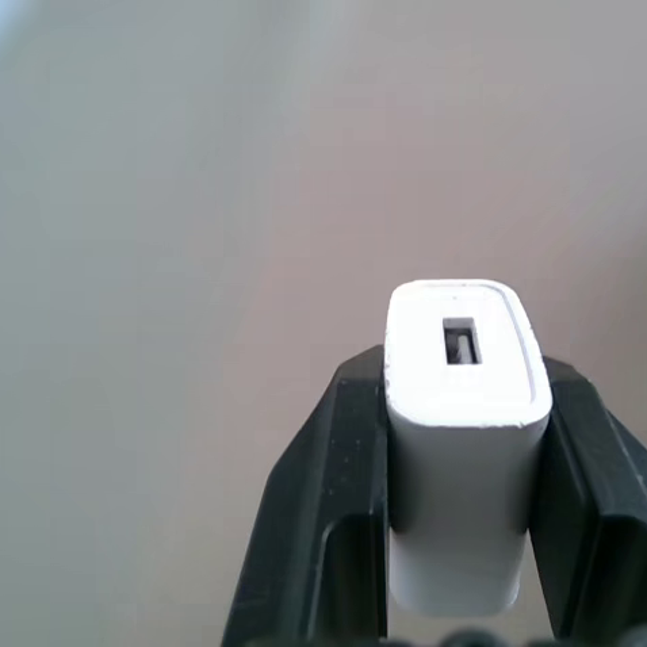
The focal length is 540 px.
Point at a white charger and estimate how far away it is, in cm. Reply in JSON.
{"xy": [463, 429], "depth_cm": 6.8}
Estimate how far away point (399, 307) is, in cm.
8.7
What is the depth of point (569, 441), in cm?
6.8
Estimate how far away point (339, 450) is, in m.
0.066
